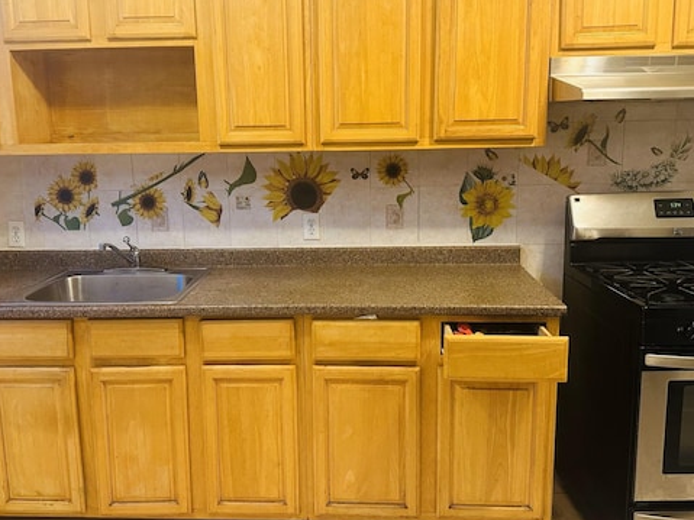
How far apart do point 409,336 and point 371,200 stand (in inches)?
27.7

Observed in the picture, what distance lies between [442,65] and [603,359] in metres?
1.13

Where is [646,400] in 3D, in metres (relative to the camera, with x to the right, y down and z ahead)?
(0.89, 0.41, 1.81)

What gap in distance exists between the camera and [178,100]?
235cm

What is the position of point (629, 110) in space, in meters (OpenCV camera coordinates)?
(1.11, -0.59, 2.34)

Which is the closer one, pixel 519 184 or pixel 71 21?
pixel 71 21

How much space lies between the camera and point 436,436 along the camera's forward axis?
2.00 meters

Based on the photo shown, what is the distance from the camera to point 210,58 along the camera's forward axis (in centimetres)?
202

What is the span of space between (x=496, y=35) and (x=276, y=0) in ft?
2.51

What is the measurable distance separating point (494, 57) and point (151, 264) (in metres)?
1.58

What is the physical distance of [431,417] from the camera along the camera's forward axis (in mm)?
1994

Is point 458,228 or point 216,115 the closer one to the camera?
point 216,115

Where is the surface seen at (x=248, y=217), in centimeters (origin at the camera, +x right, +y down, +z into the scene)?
(-41, -18, 244)

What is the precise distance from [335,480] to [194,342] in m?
0.67

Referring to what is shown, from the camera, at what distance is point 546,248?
245cm

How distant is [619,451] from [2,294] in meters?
2.15

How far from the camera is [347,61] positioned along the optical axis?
201 centimetres

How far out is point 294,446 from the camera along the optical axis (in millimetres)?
2024

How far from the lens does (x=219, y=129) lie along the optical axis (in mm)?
2075

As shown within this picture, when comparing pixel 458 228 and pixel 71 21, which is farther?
pixel 458 228

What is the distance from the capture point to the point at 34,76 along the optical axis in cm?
220
